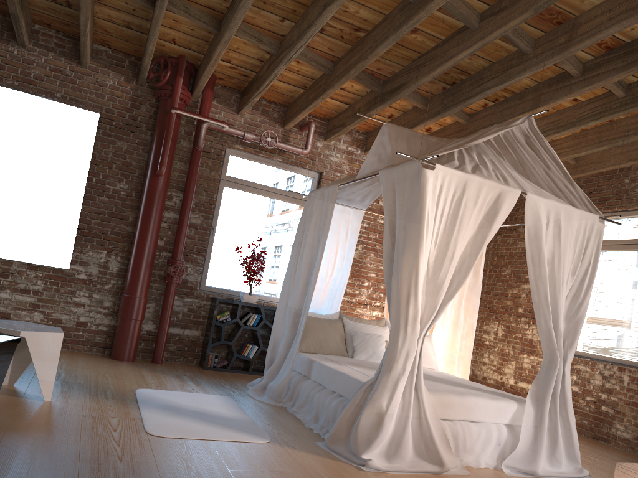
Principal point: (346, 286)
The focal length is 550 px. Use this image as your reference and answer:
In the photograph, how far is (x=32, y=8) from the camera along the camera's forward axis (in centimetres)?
545

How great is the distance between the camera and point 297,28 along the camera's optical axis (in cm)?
490

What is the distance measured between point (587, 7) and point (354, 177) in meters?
2.35

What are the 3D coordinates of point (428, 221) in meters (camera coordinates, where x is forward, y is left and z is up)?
(3.77, -0.56, 0.45)

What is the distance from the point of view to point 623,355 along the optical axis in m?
6.20

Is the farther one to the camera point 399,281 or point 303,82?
point 303,82

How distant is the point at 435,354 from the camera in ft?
20.4

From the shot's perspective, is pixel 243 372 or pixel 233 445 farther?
pixel 243 372

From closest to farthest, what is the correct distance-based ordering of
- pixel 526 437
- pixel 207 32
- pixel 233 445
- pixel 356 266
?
pixel 233 445
pixel 526 437
pixel 207 32
pixel 356 266

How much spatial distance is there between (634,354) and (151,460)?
5258 mm

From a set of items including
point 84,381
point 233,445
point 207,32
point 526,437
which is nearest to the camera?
point 233,445

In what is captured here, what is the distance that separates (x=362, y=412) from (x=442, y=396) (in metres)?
0.72

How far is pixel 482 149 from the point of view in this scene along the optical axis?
456 cm

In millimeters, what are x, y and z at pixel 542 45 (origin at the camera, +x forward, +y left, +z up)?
(4587, -1627, 2011)

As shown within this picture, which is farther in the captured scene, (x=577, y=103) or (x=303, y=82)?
(x=303, y=82)

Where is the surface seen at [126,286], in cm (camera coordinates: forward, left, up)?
(604, 242, 0)

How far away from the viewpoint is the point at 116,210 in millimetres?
6189

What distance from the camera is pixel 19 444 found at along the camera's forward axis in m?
2.91

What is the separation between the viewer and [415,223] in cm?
377

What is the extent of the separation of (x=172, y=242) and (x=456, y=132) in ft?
11.8

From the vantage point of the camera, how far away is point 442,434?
390 centimetres

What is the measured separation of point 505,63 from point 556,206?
1601 millimetres

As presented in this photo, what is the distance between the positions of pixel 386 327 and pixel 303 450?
2.57m
